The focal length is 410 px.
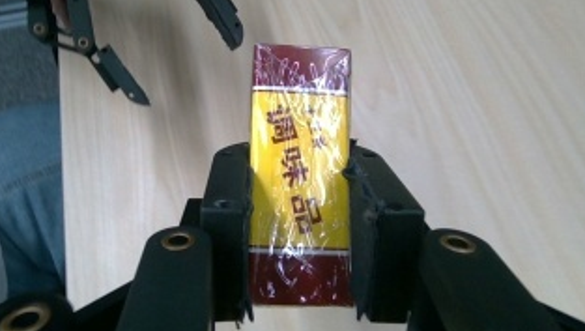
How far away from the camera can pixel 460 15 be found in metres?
0.356

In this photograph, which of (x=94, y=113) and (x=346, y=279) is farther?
(x=94, y=113)

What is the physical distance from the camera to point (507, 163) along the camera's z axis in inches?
12.00

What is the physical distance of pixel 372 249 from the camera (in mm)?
79

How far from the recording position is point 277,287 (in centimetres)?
9.2

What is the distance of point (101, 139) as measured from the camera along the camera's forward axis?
296 mm

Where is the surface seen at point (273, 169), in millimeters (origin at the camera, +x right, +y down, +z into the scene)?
(-5, 1, 97)

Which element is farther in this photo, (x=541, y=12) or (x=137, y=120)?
(x=541, y=12)

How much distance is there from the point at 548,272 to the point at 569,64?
17.1cm

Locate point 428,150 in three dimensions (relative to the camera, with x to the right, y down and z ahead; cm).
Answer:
(9.8, -1.1, 30.6)

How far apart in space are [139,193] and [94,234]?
0.040 m

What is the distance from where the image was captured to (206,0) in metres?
0.235

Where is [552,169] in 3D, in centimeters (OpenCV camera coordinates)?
(18.3, 0.2, 30.5)

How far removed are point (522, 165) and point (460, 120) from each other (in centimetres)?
5.1

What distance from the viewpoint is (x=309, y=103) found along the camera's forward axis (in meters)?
0.103

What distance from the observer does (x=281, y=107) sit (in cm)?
10.2

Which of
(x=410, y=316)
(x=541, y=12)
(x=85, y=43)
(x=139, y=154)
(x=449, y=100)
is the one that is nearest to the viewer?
(x=410, y=316)

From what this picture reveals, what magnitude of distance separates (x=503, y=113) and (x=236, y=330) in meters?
0.249

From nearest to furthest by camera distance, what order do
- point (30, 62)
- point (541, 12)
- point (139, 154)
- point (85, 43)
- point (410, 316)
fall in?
point (410, 316) → point (85, 43) → point (139, 154) → point (541, 12) → point (30, 62)

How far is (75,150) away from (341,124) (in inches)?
10.12

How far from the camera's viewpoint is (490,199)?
294 mm

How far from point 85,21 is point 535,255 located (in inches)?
12.15
